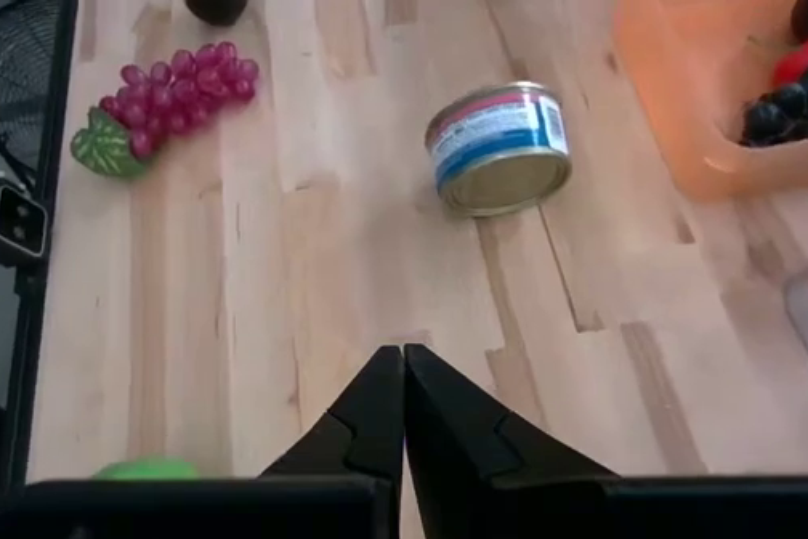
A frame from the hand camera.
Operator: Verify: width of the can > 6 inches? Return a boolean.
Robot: false
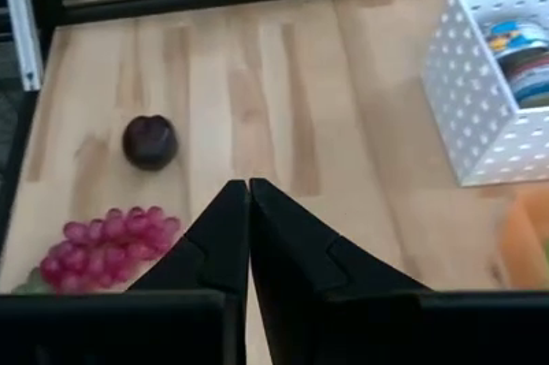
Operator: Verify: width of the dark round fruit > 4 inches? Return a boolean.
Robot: false
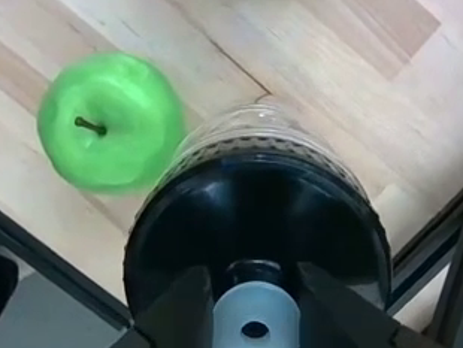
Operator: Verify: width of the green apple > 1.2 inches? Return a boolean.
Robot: true
